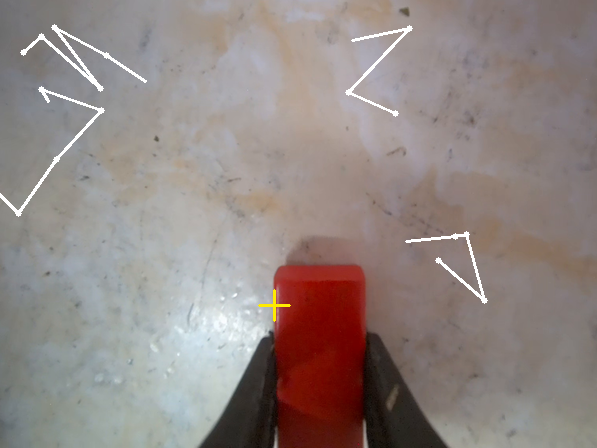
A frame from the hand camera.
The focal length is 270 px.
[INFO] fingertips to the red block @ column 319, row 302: 1.0 inches
